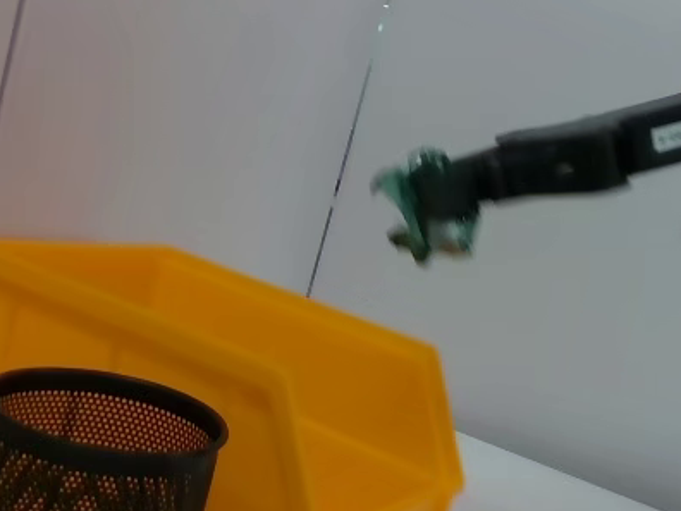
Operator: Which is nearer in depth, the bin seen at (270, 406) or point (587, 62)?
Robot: bin seen at (270, 406)
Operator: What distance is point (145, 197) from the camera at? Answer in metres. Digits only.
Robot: 0.649
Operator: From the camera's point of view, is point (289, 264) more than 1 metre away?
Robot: nope
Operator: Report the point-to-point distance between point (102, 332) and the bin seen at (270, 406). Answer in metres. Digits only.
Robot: 0.090
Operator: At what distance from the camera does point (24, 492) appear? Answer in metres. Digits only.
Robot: 0.335
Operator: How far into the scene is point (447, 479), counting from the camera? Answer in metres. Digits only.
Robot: 0.511
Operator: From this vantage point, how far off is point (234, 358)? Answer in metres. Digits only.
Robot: 0.414
